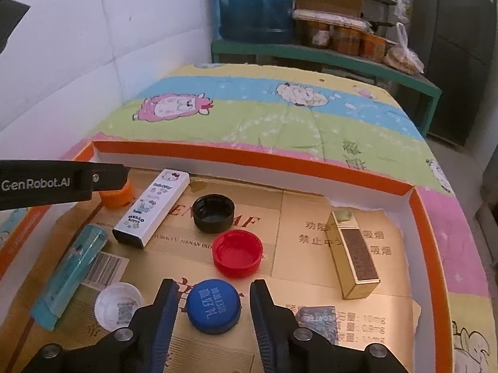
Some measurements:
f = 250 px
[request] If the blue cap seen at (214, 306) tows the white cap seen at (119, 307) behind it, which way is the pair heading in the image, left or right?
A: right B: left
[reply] A
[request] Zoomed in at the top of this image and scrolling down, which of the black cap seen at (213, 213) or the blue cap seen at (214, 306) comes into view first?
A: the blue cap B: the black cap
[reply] B
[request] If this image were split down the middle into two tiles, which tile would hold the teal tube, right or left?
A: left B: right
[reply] A
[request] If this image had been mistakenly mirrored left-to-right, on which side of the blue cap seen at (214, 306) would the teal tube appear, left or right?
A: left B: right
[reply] B
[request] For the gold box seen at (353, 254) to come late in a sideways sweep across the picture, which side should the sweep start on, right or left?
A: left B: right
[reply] A
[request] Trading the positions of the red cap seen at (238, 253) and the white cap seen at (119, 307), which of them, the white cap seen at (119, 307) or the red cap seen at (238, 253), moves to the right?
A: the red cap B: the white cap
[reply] B
